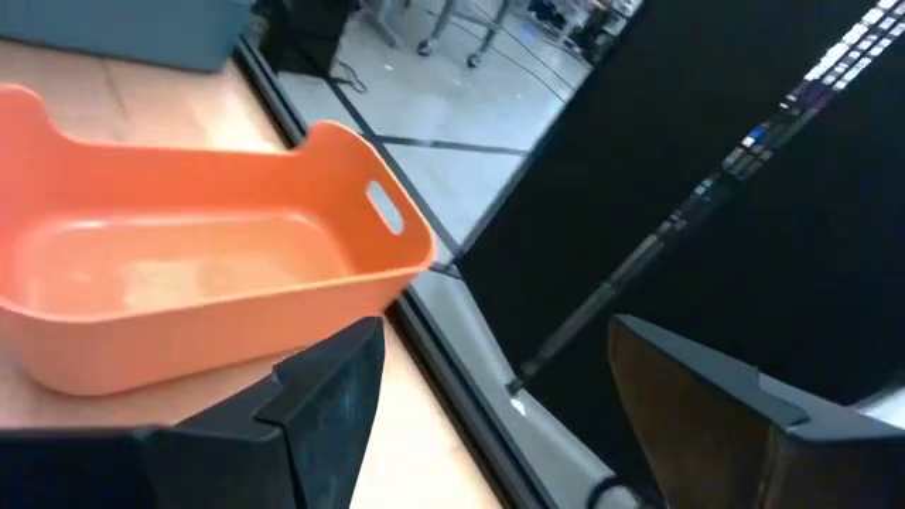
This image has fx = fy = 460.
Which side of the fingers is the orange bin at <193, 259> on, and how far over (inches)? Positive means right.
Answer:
-7
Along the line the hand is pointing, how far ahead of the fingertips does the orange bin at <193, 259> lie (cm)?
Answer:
17
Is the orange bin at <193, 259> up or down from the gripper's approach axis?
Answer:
down
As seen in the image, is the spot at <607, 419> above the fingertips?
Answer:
no
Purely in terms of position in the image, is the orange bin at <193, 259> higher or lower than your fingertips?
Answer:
higher
